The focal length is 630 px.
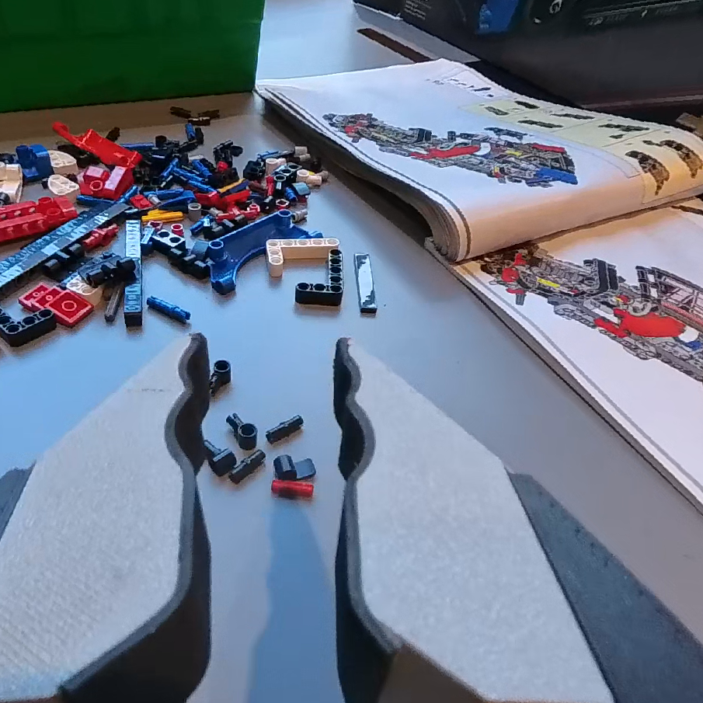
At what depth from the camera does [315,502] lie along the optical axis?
22.5cm

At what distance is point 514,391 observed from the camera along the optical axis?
28.4 cm

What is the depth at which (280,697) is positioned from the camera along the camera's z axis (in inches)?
6.74

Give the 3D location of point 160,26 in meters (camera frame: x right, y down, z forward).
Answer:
(-0.138, -0.224, 0.445)

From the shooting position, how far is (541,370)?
29.7cm

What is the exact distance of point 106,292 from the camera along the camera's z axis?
29.5 centimetres

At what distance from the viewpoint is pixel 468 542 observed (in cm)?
8.3

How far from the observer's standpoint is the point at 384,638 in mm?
68

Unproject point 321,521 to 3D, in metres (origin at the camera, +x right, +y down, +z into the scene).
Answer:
(-0.013, 0.062, 0.219)

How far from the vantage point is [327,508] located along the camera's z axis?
224mm

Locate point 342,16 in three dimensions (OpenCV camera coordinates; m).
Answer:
(-0.017, -0.337, 0.679)

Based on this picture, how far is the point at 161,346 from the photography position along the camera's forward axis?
0.28 meters
